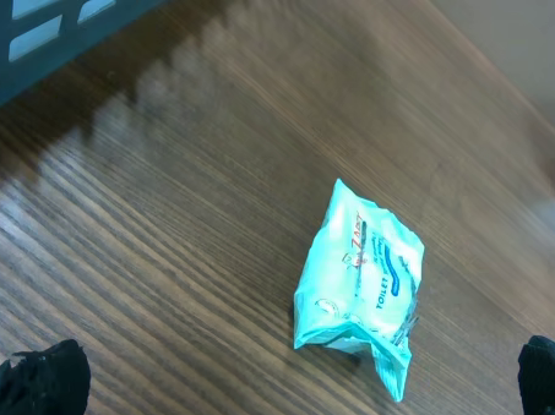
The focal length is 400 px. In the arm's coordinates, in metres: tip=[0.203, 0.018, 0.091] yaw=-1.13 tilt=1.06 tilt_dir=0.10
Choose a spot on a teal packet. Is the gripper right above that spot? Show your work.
Teal packet: pixel (354, 298)
Spot straight below the gripper: (182, 396)
Offset right in the image ≈ 0.074 m
Offset up in the image ≈ 0.050 m
Image right, in the arm's axes = (cos(yaw), sin(yaw)) = (cos(-1.13), sin(-1.13)) = (0.427, -0.904)
Image up, in the arm's axes = (-sin(yaw), cos(yaw)) = (0.904, 0.427)
Move = offset right · image right + offset up · image up = 0.074 · (0.427, -0.904) + 0.050 · (0.904, 0.427) = (0.077, -0.046) m
New position = tip + move = (0.203, 0.018) + (0.077, -0.046) = (0.280, -0.028) m
Distance to move = √(0.077² + (-0.046)²) = 0.090 m
Lined up (within 0.02 m)? 0.090 ≥ 0.02, so no
